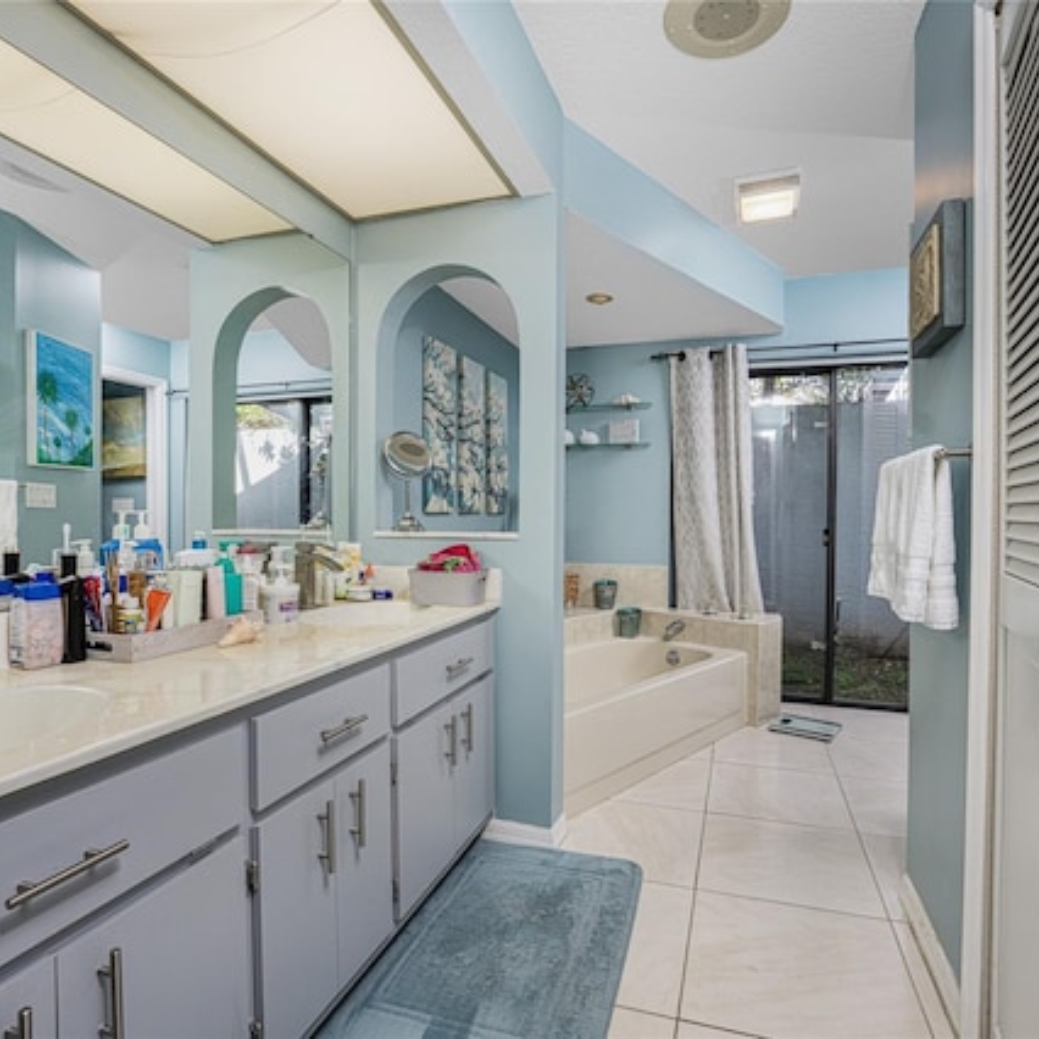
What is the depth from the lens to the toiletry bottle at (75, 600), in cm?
131.2
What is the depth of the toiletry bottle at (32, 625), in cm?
125.5
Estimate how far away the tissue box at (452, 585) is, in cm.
211.3
